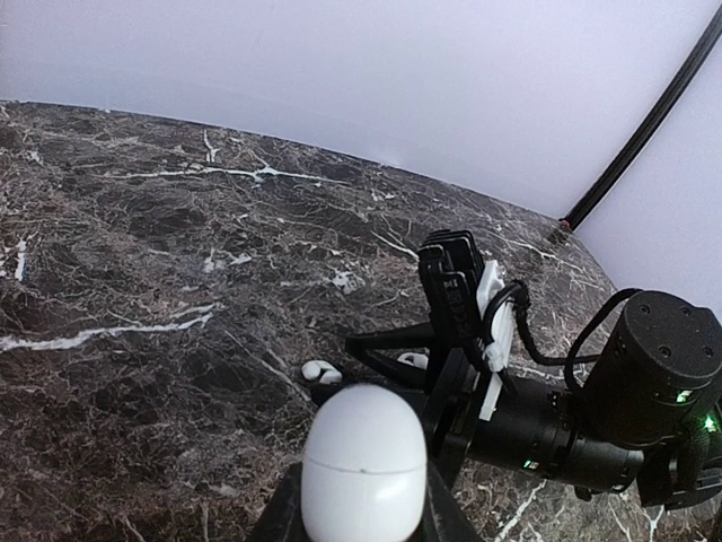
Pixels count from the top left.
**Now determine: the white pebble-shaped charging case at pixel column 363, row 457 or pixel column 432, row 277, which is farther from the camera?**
Pixel column 432, row 277.

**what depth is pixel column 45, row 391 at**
Approx. 16.4 centimeters.

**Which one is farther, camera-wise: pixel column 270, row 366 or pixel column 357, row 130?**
Pixel column 357, row 130.

